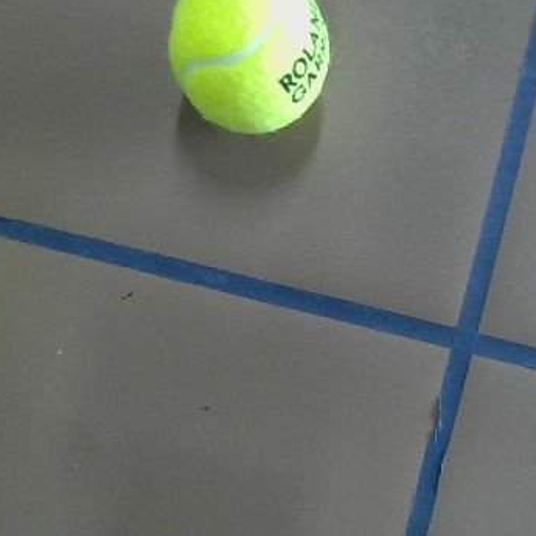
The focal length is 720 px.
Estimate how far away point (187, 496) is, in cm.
33.7
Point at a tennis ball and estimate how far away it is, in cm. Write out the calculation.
Position in the image: (249, 55)
Edges: (171, 63), (328, 63)
Size in pixels = 328 − 171 = 157 px
Real size ≈ 6.5 cm
Distance = focal length × real size ÷ size in pixels = 720 × 6.5 ÷ 157 = 29.8 cm
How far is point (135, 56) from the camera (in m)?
0.345
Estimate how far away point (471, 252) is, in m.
0.338
